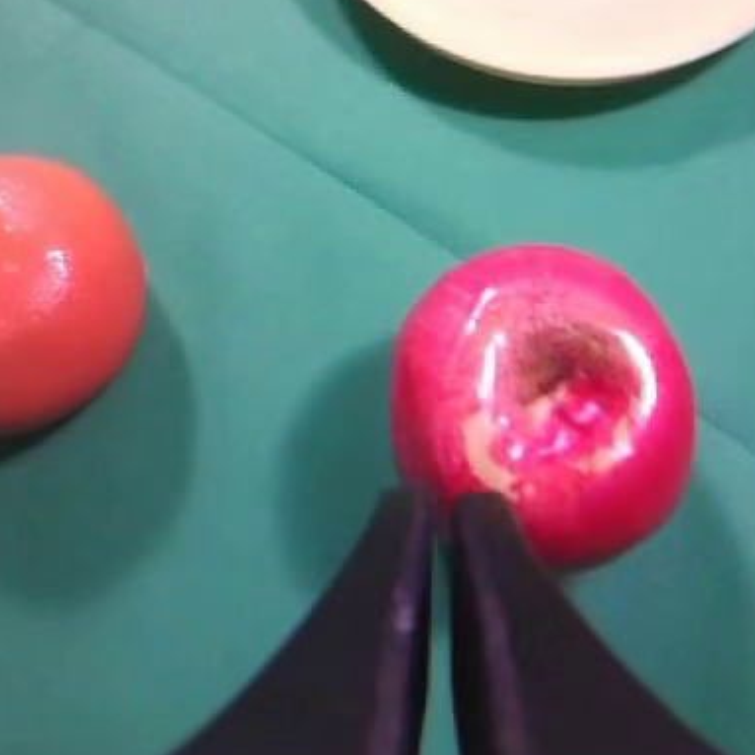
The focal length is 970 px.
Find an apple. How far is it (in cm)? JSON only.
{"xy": [545, 393], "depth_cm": 22.3}
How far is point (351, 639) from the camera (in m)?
0.083
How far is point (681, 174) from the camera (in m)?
0.309
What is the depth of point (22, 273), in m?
0.244
